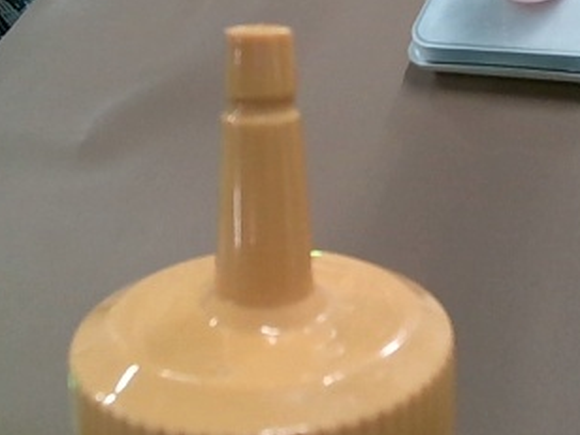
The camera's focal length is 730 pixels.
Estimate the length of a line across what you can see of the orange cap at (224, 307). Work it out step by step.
True size ≈ 4.8 cm
Opposite edges: (96, 307), (441, 307)
Apparent size = 441 - 96 = 345 px
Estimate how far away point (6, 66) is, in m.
0.77
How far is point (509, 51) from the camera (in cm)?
50.5
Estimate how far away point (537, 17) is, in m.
0.52
